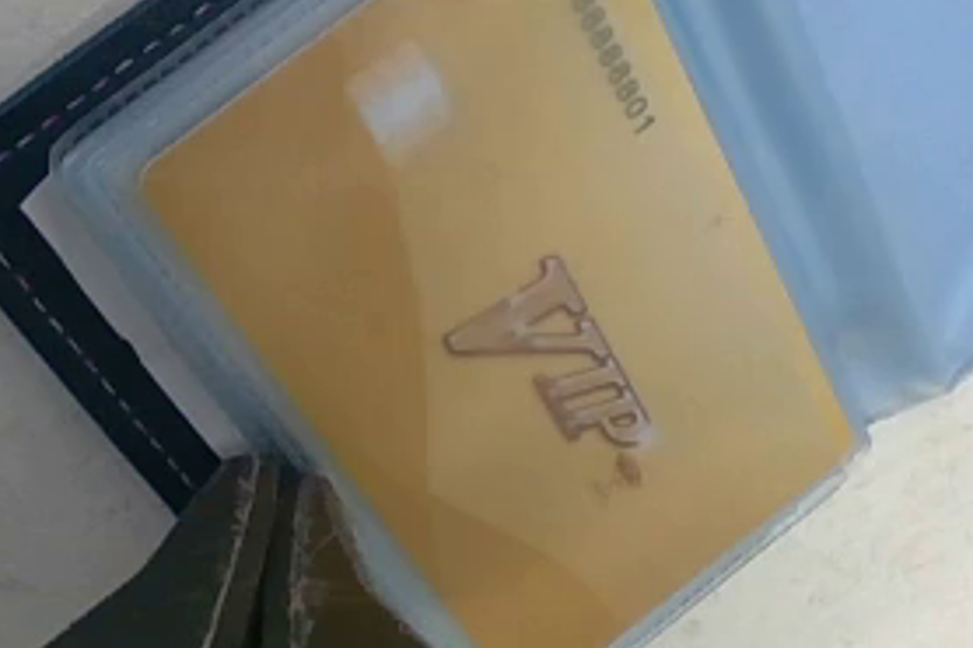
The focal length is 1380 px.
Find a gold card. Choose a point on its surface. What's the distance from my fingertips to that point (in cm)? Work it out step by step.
Where the fingertips would meet: pixel (275, 500), depth: about 14.9 cm
Gold card: pixel (474, 229), depth: about 14.3 cm
Ahead = object depth - fingertip depth = 14.3 - 14.9 = -0.6 cm
Right of the fingertips: about 2.1 cm
Down from the fingertips: about -2.9 cm
Distance = sqrt(ahead^2 + right^2 + down^2) = sqrt((-0.6)^2 + 2.1^2 + (-2.9)^2) = 3.6 cm
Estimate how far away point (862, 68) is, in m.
0.15
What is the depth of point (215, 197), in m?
0.13
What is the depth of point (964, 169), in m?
0.16
